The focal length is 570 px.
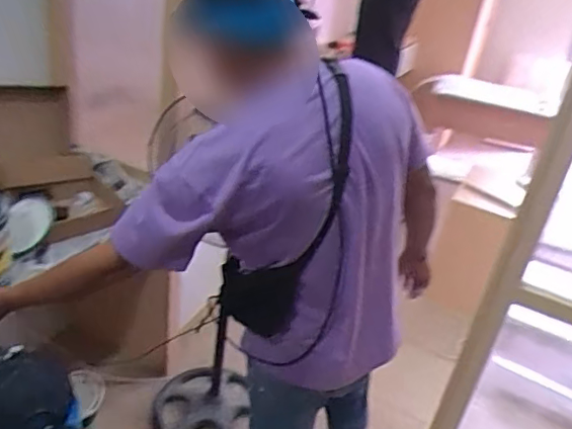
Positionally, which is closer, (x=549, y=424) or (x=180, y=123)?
(x=180, y=123)

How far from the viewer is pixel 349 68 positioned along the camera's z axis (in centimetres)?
103.5

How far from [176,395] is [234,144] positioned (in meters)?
1.302

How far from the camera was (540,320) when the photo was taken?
2694 millimetres

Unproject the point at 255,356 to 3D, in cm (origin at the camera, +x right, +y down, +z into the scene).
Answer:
(-6.7, 31.5, 126.2)

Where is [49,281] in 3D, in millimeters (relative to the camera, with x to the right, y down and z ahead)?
(-508, 144, 1198)

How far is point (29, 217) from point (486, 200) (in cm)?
206.2

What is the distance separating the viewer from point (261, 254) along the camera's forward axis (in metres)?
1.083

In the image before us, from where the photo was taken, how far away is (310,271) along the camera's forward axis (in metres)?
1.116

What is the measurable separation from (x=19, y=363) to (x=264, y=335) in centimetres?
50.1

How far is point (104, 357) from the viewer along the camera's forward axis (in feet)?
6.911

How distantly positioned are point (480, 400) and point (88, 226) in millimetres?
1606

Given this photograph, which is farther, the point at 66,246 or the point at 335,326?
the point at 66,246

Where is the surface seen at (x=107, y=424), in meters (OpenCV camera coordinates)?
(-0.644, 0.760, 2.030)

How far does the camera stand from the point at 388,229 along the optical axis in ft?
3.660

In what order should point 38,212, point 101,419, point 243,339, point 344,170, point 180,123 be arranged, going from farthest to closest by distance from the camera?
point 101,419
point 180,123
point 38,212
point 243,339
point 344,170

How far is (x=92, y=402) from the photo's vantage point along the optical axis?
1.779m

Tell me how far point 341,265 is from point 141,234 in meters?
0.385

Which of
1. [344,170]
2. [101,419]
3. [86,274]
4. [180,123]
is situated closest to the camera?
[344,170]

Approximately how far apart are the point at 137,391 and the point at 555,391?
156.3 centimetres

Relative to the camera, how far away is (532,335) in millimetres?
2681

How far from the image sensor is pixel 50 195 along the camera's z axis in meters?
1.561
